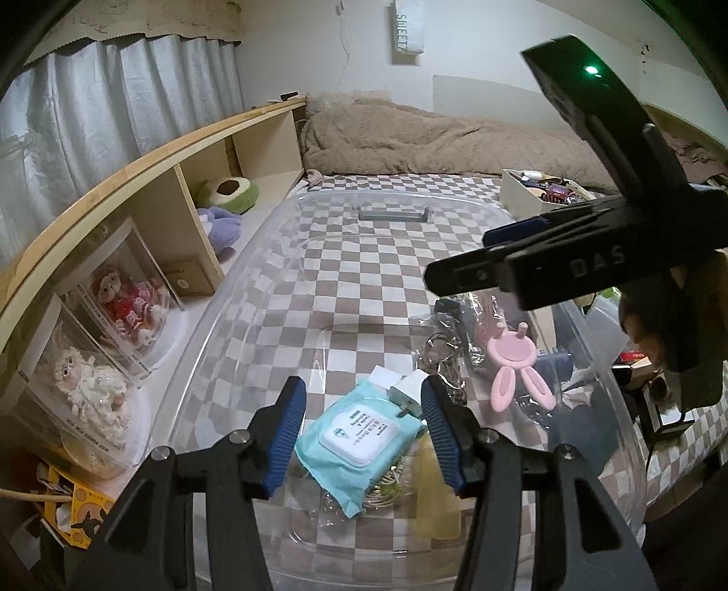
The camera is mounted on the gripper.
For the spot at pixel 504,391 versus the spot at pixel 155,315, closer to the camera is the spot at pixel 504,391.
The distance from the camera to the spot at pixel 128,300 is 33 centimetres.
Comparing how far the spot at pixel 364,492 and the spot at pixel 603,315 are from the camera, the nearer is the spot at pixel 364,492.
Of the pair the spot at pixel 204,327 and the spot at pixel 201,177, the one farther out is the spot at pixel 201,177.
Taking depth into account, the spot at pixel 201,177 and the spot at pixel 364,492 are 89 centimetres apart.
The estimated distance from the spot at pixel 155,315 to the spot at pixel 204,327 is 31 centimetres.
The spot at pixel 603,315 and the spot at pixel 128,300 sit about 73 centimetres from each other.
